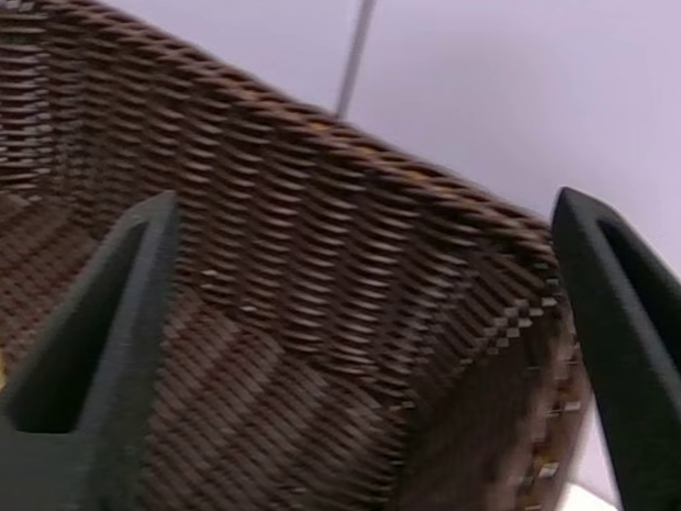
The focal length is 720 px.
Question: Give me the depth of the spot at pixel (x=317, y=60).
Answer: approximately 0.271 m

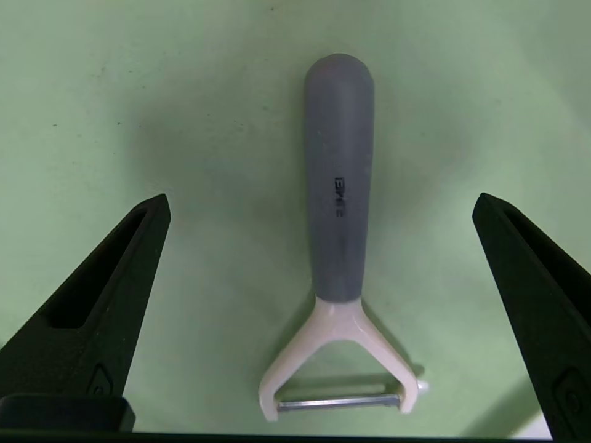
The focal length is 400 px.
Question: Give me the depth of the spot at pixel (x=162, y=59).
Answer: approximately 0.141 m

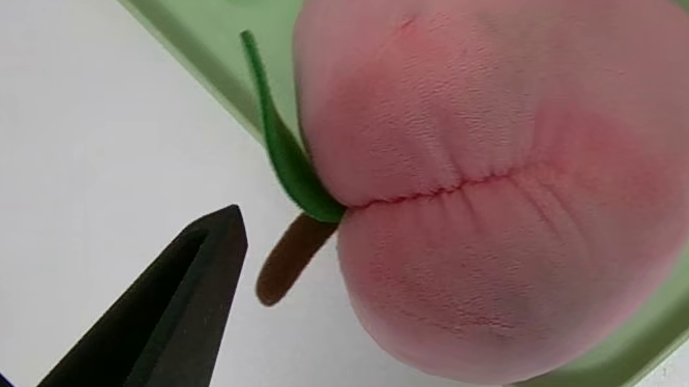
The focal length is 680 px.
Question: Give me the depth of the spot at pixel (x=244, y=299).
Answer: approximately 0.252 m

